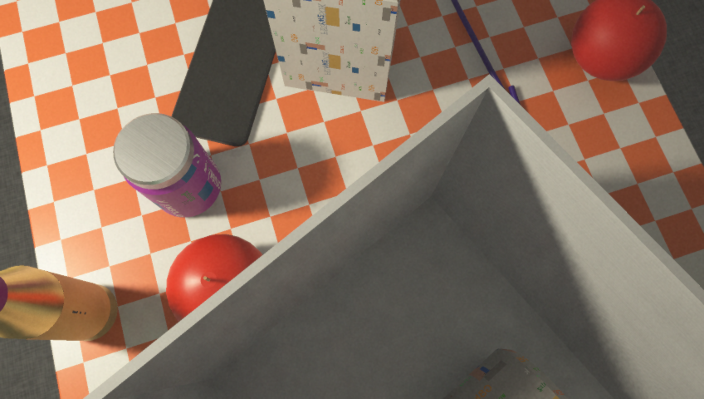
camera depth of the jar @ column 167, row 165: 407 millimeters
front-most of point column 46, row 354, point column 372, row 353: Point column 372, row 353
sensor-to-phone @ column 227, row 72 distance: 529 millimeters
